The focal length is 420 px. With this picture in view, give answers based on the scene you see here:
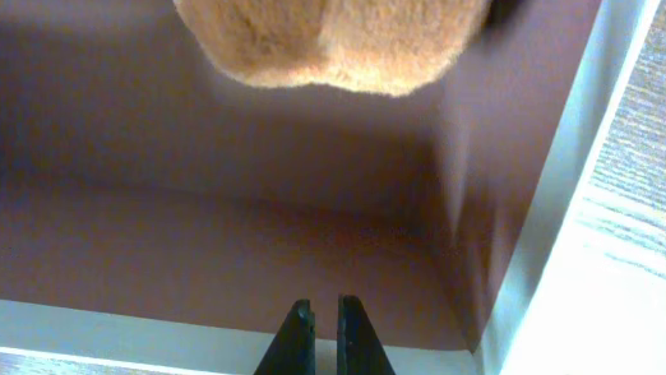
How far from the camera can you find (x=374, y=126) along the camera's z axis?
0.540 ft

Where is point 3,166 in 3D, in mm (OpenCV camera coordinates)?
(-139, -9, 167)

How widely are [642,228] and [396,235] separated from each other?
0.115 meters

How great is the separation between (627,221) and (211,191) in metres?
0.183

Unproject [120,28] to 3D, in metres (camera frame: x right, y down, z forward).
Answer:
(-0.080, -0.059, 0.148)

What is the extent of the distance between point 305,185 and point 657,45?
0.146 meters

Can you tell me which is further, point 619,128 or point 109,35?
point 619,128

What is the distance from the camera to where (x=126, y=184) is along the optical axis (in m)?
0.171

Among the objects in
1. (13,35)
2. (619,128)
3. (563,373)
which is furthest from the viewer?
(563,373)

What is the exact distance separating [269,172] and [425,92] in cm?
7.0

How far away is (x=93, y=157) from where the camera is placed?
16.7 centimetres

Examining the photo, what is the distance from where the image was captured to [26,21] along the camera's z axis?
146 mm

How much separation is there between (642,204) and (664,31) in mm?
73

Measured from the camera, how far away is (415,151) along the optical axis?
0.550 ft

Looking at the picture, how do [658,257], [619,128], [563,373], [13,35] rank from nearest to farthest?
[13,35] → [619,128] → [658,257] → [563,373]

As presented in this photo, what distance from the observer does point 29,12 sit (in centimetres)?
14.5

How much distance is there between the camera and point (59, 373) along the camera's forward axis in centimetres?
21.6

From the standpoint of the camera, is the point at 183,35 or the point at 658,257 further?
the point at 658,257

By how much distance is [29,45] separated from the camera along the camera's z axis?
0.149 meters

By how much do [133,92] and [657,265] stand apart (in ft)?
0.797

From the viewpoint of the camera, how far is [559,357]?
0.716 feet

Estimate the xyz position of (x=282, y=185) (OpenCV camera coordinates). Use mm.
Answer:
(-21, -1, 173)
